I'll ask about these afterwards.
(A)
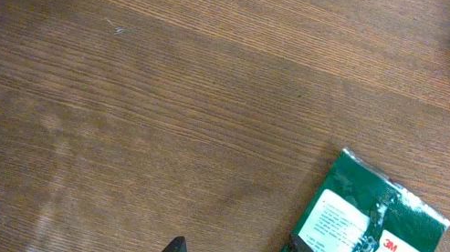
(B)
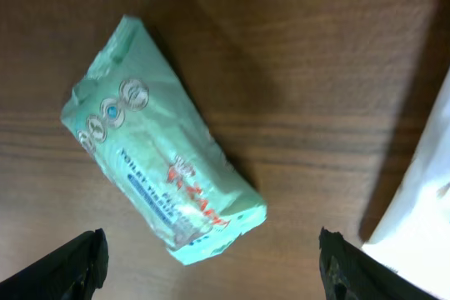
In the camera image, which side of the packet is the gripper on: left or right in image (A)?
left
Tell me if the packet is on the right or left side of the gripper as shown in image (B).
right
